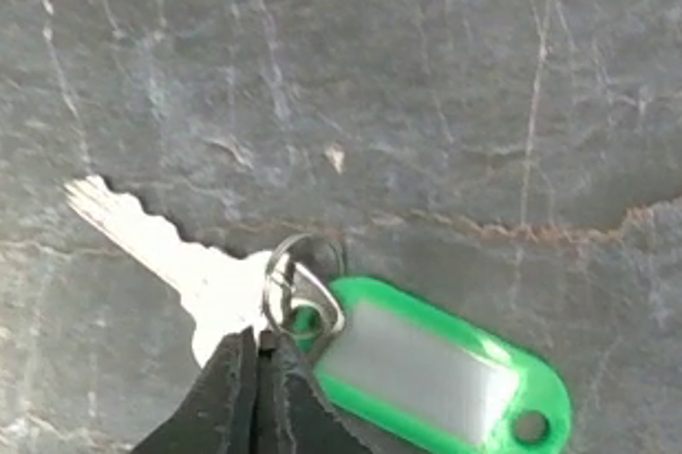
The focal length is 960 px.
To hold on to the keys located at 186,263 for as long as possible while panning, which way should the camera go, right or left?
left

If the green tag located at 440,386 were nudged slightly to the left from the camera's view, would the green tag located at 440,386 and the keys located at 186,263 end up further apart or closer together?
closer together

